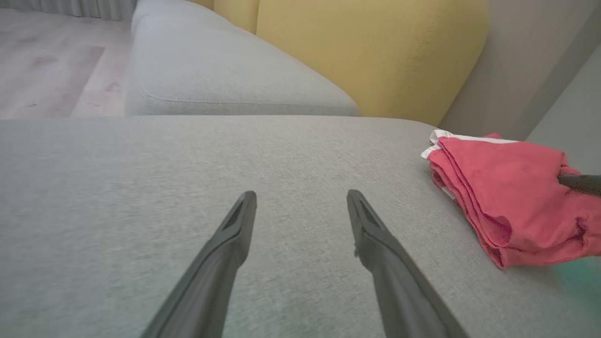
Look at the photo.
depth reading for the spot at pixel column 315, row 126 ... 33.8 centimetres
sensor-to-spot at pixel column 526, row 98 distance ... 60.8 centimetres
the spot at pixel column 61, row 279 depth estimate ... 10.5 centimetres
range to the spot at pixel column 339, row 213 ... 18.5 centimetres
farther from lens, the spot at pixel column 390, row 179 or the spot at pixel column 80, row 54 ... the spot at pixel column 80, row 54
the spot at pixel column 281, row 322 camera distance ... 11.5 centimetres
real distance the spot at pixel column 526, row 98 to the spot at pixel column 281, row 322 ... 86.0 centimetres
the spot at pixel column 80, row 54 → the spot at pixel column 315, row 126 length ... 194.0 centimetres
